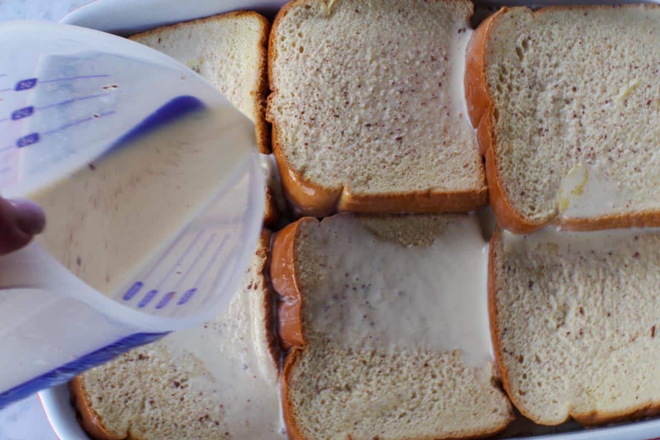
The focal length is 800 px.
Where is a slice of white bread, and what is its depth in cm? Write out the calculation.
Position in the image: (227, 69)
Edges: (200, 19), (277, 219)
Size in the image = √((277 − 200)² + (219 − 19)²) = 214 px
Actual size ≈ 11.0 cm
Distance from the camera = focal length × actual size ÷ size in the image = 800 × 11.0 ÷ 214 = 41.1 cm
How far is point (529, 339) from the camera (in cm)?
40.4
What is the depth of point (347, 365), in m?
0.39
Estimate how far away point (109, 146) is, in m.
0.32
